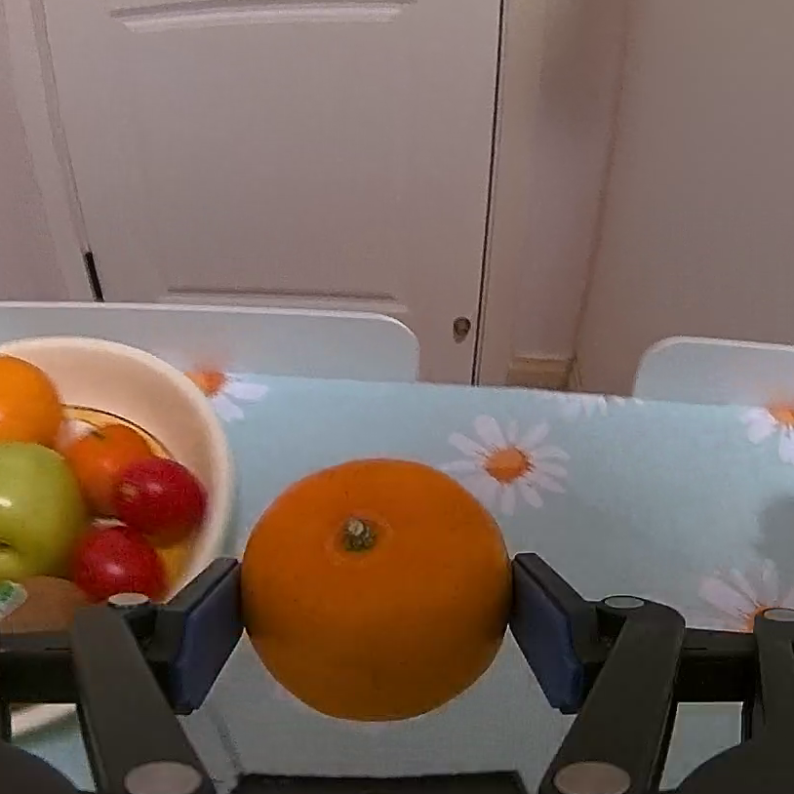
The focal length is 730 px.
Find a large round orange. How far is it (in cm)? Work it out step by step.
Pixel: (373, 575)
Opposite edges: (241, 590), (510, 590)
Apparent span = 510 - 241 = 269 px
Real span ≈ 5.2 cm
Depth = focal length · real span / apparent span = 730 · 5.2 / 269 = 14.1 cm
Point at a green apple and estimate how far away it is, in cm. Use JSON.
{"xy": [15, 513], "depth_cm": 22.2}
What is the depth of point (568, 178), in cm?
116.6
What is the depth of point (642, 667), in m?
0.083
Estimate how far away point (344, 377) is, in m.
0.346
